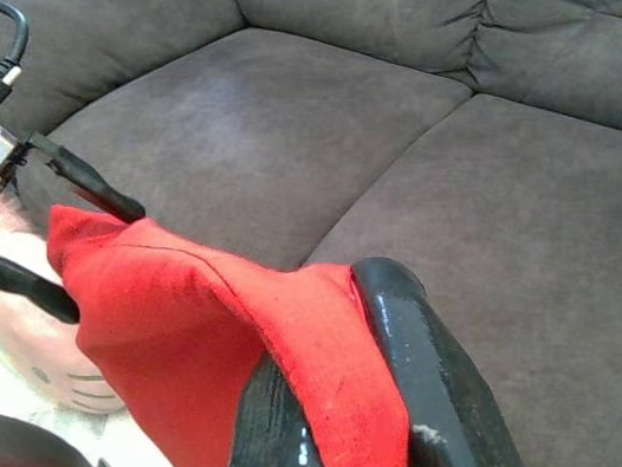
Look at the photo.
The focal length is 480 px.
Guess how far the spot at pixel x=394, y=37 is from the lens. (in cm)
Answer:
76.7 centimetres from the camera.
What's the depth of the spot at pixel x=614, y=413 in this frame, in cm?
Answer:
Around 36.6 centimetres.
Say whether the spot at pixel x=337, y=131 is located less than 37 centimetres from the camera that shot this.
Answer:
nope
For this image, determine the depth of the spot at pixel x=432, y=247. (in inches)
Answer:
The camera is 19.2 inches from the spot at pixel x=432, y=247.
